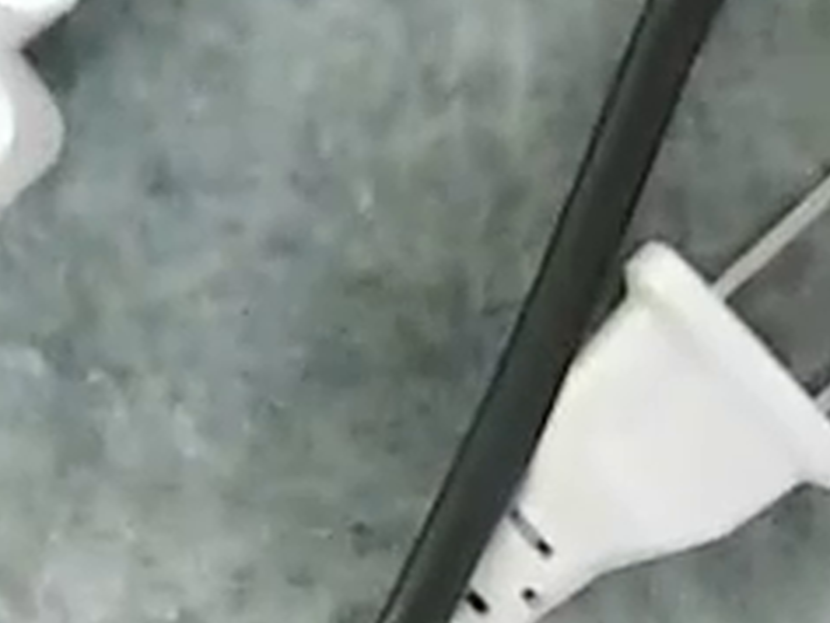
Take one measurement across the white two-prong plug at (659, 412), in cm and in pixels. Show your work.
True span ≈ 2.0 cm
Edges: (610, 318), (724, 535)
Span in pixels = √((724 − 610)² + (535 − 318)²) = 245 px
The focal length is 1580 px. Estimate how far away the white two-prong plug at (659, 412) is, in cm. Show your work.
Distance = focal length × true span / span in pixels = 1580 × 2.0 / 245 = 12.9 cm
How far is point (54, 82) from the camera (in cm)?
13.3
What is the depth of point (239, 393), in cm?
13.9
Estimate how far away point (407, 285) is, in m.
0.136
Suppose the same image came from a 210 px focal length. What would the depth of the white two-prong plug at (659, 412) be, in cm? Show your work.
Distance = focal length × true span / span in pixels = 210 × 2.0 / 245 = 1.7 cm
